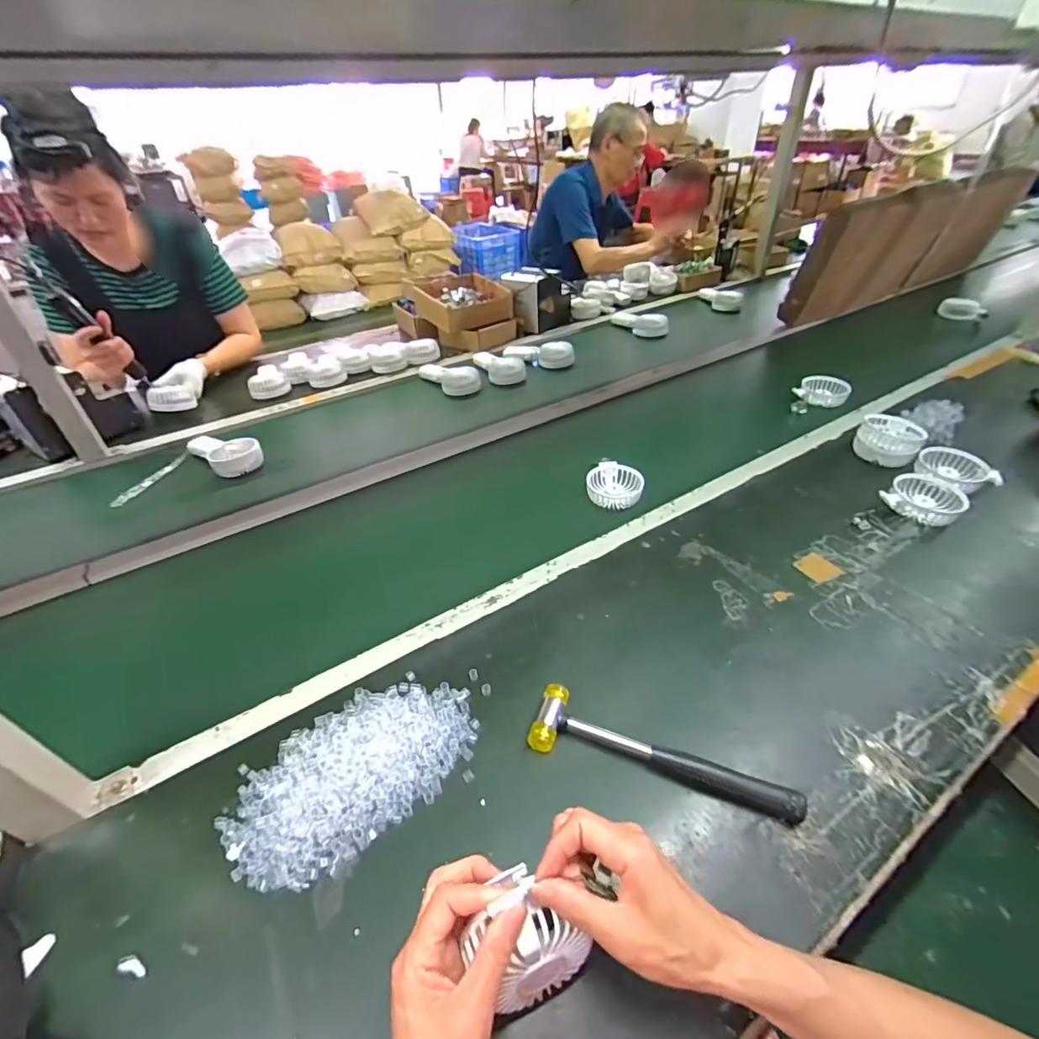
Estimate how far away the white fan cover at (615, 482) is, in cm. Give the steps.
Edge pixels: (585, 485), (645, 485)
Actual span ~ 9.7 cm
Span in pixels = 645 - 585 = 60 px
Focal length ~ 490 px
Distance from the camera = focal length * actual span / span in pixels = 490 * 9.7 / 60 = 79.2 cm
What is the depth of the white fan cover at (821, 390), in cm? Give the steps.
Edge pixels: (792, 387), (850, 395)
Actual span ~ 12.3 cm
Span in pixels = sqrt((850 - 792)**2 + (395 - 387)**2) = 59 px
Distance from the camera = focal length * actual span / span in pixels = 490 * 12.3 / 59 = 102.2 cm
